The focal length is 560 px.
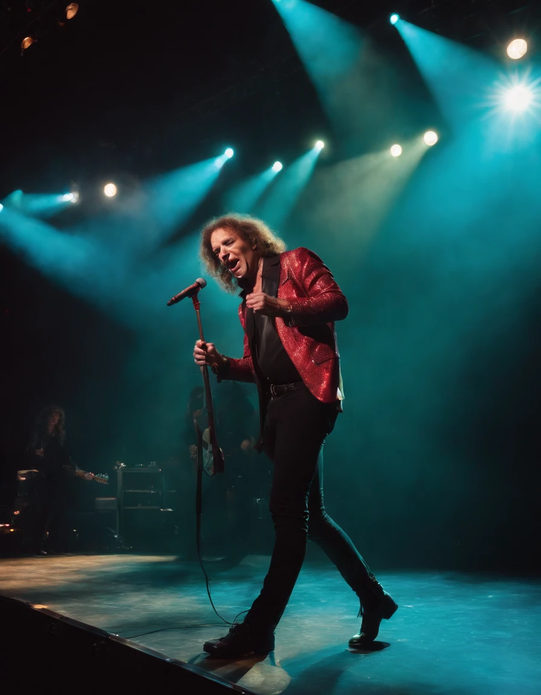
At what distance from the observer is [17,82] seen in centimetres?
716

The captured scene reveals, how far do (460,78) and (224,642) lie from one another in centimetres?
663

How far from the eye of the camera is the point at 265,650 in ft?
6.88

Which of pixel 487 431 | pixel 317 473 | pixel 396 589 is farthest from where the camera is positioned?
pixel 487 431

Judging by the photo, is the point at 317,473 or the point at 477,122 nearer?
the point at 317,473

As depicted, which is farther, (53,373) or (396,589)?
(53,373)

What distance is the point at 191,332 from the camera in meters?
9.83

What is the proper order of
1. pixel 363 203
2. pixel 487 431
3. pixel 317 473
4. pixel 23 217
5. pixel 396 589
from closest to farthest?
pixel 317 473, pixel 396 589, pixel 487 431, pixel 363 203, pixel 23 217

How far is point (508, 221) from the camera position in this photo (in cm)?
682

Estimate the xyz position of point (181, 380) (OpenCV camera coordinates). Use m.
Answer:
(-1.58, 0.59, 9.98)

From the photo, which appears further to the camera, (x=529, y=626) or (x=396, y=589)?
(x=396, y=589)

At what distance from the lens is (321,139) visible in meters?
7.90

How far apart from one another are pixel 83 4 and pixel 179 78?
1.48 meters

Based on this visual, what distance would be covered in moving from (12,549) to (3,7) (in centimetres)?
658

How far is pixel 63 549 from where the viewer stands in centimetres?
718

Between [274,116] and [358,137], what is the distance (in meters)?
1.18

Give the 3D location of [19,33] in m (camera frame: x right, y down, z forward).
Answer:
(-2.98, -3.72, 6.68)

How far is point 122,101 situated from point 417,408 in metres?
5.67

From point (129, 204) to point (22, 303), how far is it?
281 centimetres

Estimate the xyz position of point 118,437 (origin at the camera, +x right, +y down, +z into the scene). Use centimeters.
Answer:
(-277, 165, 1028)

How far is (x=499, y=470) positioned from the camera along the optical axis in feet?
20.8

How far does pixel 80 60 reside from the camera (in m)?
6.80

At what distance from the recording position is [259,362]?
243cm
